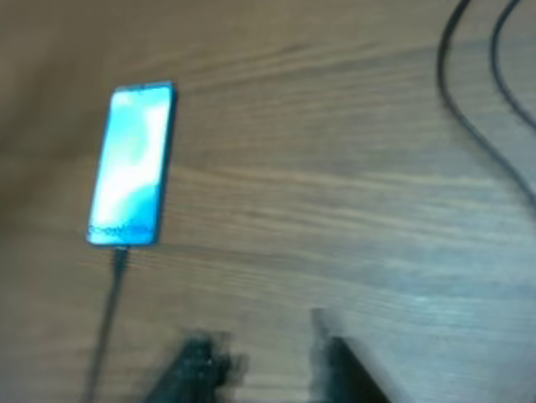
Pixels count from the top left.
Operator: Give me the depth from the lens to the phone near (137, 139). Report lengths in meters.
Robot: It's about 0.510m away.
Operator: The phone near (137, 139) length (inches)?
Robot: It comes to about 6.3in.
